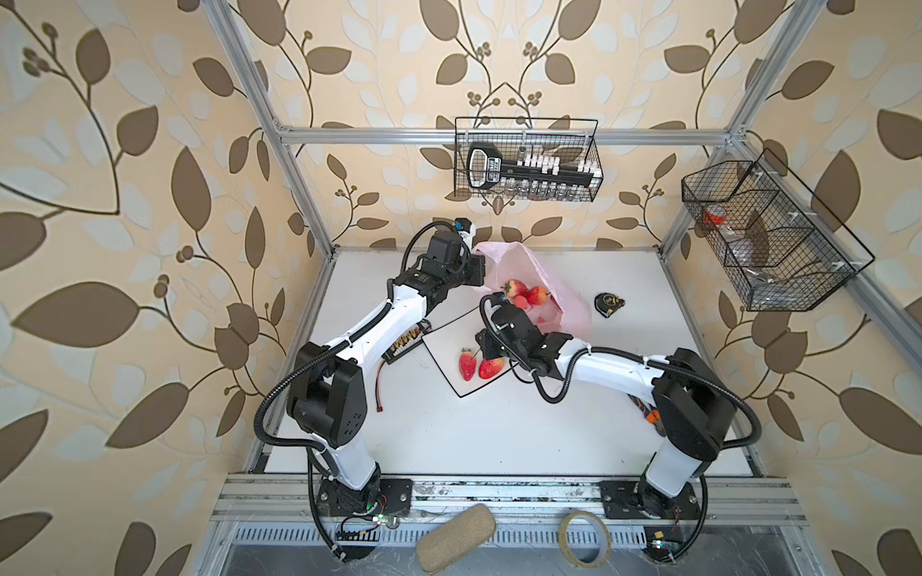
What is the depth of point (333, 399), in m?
0.461
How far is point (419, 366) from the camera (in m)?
0.958
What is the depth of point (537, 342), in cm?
69.4
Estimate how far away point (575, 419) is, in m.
0.882
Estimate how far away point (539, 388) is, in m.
0.619
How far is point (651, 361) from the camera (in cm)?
50.3
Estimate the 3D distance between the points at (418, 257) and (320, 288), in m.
0.662
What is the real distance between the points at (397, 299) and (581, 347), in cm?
32.3
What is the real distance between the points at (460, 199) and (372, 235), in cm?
34.4
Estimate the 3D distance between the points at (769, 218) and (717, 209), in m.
0.115
